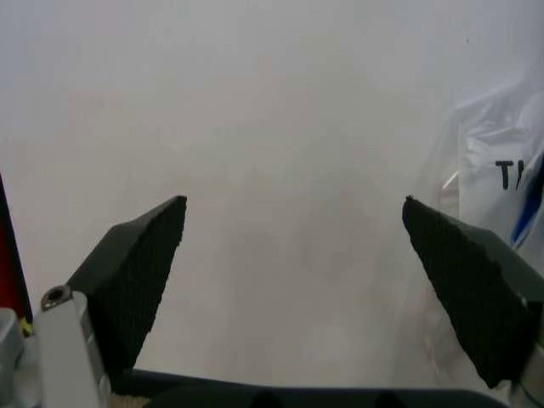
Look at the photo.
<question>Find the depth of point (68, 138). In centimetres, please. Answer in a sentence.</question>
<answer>Point (68, 138) appears at a camera distance of 42.3 cm.</answer>
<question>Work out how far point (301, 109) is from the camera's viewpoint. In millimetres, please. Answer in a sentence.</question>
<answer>The z-distance from the camera to point (301, 109) is 399 mm.</answer>
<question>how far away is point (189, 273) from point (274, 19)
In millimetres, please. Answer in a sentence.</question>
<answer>Going straight from point (274, 19) to point (189, 273) covers 335 mm.</answer>
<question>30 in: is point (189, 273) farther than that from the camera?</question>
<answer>No.</answer>
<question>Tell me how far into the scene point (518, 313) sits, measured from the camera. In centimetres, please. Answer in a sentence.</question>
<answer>Seen from the camera, point (518, 313) lies at a depth of 7.2 cm.</answer>
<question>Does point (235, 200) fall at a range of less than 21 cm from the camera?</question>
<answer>No.</answer>
